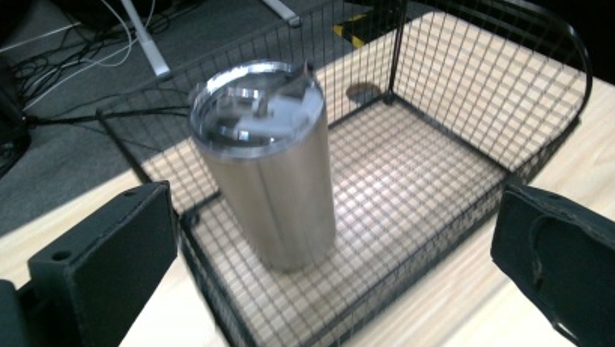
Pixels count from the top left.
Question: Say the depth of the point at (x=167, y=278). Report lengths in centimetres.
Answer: 32.1 cm

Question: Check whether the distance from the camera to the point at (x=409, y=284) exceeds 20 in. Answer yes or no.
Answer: no

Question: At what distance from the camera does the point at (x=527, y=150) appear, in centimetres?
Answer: 38.3 cm

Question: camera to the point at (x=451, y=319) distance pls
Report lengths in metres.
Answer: 0.281 m

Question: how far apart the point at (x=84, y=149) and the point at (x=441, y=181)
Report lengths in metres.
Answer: 1.445 m

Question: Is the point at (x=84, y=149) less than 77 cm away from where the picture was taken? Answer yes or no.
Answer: no

